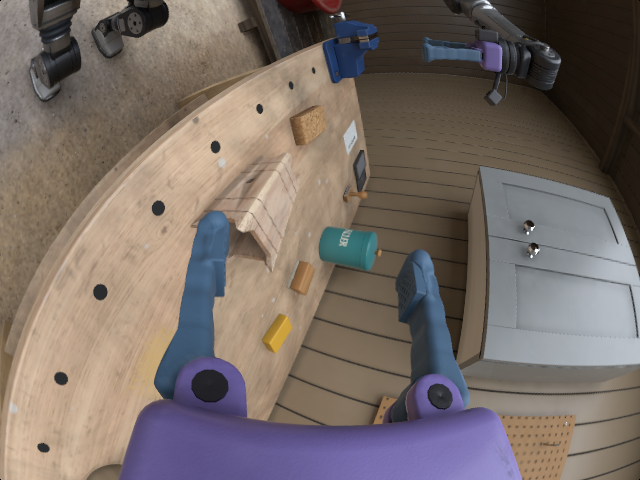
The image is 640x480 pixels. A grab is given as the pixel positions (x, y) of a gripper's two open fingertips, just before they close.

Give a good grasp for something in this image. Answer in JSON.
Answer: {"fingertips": [[293, 295], [302, 259]]}

